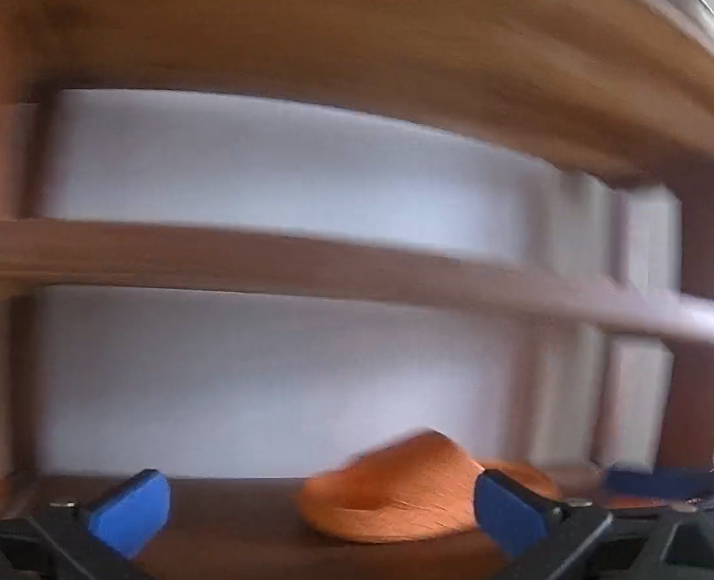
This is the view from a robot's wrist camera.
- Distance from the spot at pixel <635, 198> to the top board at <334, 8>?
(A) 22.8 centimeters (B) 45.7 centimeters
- B
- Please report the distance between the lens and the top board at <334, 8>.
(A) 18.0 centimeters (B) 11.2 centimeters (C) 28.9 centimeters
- C
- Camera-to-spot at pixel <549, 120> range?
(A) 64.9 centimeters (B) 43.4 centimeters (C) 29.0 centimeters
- B
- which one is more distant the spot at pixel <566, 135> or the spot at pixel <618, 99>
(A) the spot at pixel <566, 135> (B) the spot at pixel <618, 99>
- A
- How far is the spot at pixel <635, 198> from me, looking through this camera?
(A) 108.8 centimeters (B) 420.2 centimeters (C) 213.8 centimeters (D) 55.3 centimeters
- D
